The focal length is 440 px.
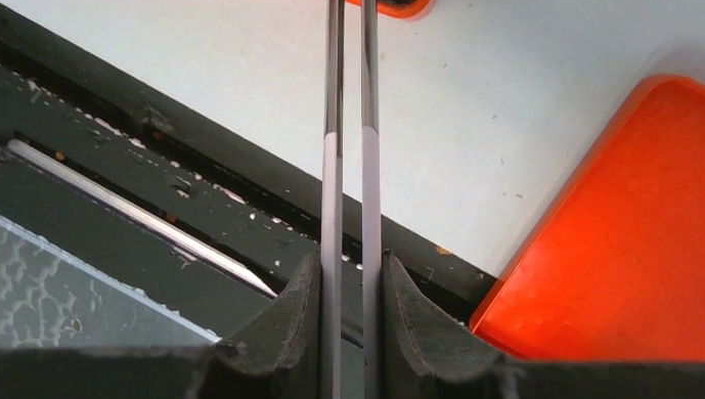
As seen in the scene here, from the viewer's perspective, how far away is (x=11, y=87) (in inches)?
12.31

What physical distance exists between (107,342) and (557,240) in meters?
0.37

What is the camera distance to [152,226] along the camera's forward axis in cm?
32.7

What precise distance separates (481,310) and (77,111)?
311mm

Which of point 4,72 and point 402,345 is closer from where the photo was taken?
point 402,345

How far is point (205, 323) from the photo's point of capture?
34.7 centimetres

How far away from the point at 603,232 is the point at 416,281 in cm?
12.2

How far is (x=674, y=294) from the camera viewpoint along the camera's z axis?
0.894ft

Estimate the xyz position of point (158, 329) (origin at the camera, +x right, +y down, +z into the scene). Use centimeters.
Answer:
(-16.0, 10.7, 35.9)

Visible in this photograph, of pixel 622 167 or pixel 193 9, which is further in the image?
pixel 193 9

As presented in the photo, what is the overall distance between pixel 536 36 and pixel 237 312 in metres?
0.28

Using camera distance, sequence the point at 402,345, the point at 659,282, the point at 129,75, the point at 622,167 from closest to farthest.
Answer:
the point at 402,345 < the point at 622,167 < the point at 659,282 < the point at 129,75

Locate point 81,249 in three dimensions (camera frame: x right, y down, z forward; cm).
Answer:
(-21.3, 3.9, 34.6)

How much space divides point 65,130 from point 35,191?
6.0 cm

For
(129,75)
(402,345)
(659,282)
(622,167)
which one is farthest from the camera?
(129,75)

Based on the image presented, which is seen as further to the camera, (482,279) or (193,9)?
(482,279)

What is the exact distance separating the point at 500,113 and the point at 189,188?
0.21 meters

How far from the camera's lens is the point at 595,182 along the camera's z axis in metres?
0.26

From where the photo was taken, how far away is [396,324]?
8.8cm

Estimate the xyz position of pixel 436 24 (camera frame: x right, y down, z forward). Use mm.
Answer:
(47, -98, 249)

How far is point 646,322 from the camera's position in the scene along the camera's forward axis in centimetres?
28.2

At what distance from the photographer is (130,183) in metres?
0.32

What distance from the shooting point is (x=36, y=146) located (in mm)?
326
